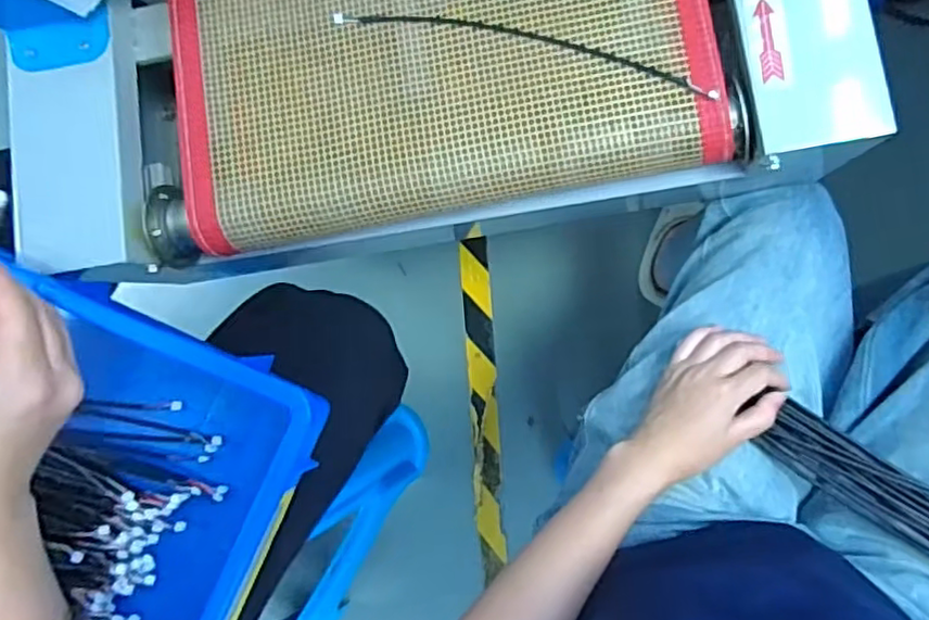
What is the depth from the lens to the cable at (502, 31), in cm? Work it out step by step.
Opposite edges: (332, 14), (715, 92)
True size across the line of sight ≈ 27.5 cm
Size in pixels = √((715 − 332)² + (92 − 14)²) = 391 px
Focal length ≈ 670 px
Depth = focal length × true size / size in pixels = 670 × 27.5 / 391 = 47.1 cm
